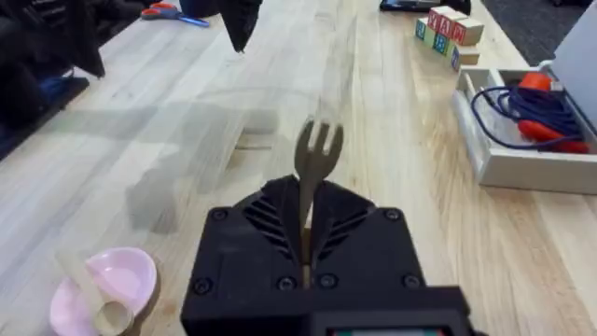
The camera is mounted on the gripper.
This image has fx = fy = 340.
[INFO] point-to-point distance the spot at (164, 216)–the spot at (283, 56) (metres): 0.367
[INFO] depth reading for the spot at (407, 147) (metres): 0.400
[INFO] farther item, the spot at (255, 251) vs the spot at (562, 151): spot at (562, 151)
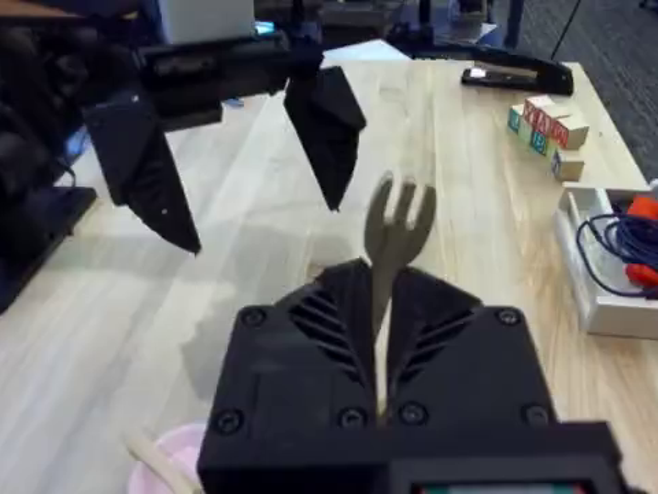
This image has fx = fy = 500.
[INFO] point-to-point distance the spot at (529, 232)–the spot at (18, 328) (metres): 0.533
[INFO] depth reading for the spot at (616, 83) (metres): 2.695
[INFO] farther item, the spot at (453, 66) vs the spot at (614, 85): spot at (614, 85)
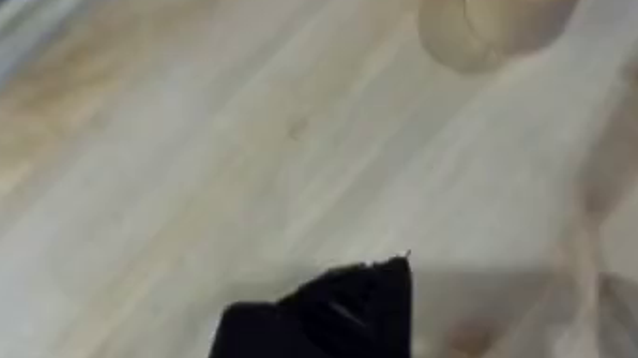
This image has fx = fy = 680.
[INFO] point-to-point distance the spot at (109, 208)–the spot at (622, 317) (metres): 0.263
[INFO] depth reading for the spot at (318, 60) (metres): 0.369
